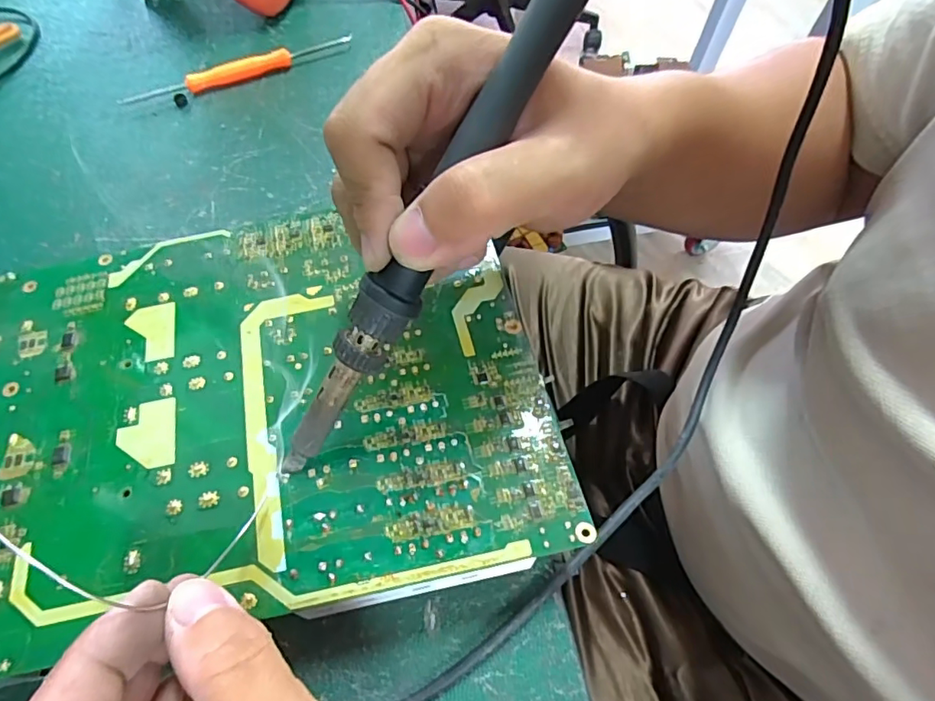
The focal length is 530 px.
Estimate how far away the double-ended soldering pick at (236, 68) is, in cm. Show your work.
Edges: (136, 104), (344, 36)
Actual size ≈ 16.3 cm
Size in pixels = √((344 − 136)² + (104 − 36)²) = 219 px
Distance from the camera = focal length × actual size ÷ size in pixels = 530 × 16.3 ÷ 219 = 39.4 cm
